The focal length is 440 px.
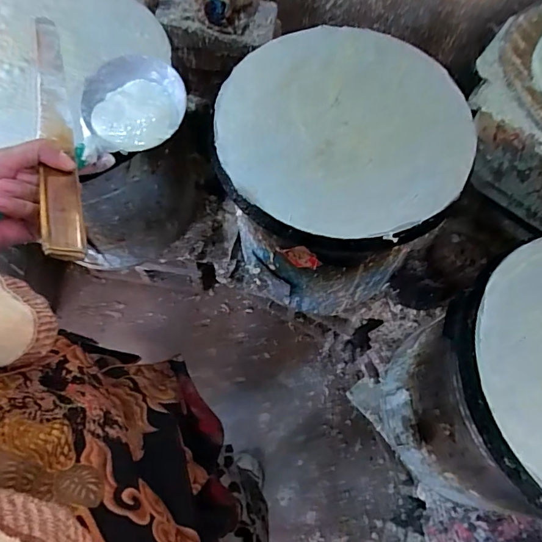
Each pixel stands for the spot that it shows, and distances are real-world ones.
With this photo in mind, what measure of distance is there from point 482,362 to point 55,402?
0.466m

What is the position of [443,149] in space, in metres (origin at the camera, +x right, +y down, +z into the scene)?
(0.248, -0.174, 0.626)

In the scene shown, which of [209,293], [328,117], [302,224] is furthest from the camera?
[209,293]

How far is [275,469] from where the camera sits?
1215 mm

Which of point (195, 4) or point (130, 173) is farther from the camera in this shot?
point (195, 4)

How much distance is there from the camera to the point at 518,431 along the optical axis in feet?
1.608

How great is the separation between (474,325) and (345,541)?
88.9cm

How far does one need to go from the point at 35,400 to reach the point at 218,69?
947 millimetres

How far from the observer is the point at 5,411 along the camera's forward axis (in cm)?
20.7

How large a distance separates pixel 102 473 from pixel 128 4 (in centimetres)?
79.0

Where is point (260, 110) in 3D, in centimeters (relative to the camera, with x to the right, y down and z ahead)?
(-1.6, -24.0, 65.1)

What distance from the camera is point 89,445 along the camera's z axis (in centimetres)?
22.7

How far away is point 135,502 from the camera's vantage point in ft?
0.692

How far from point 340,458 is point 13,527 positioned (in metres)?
1.231

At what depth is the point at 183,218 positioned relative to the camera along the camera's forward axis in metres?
1.008

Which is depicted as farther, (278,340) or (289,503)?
(278,340)

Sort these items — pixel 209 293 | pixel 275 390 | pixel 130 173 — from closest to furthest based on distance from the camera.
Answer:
1. pixel 130 173
2. pixel 275 390
3. pixel 209 293

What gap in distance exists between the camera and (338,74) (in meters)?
0.672

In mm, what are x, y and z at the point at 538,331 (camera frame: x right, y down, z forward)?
(333, 75, 543)

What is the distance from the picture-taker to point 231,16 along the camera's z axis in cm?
89.3

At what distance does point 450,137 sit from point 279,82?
0.267 metres

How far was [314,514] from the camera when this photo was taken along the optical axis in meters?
1.175

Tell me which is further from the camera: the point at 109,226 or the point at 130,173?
the point at 109,226
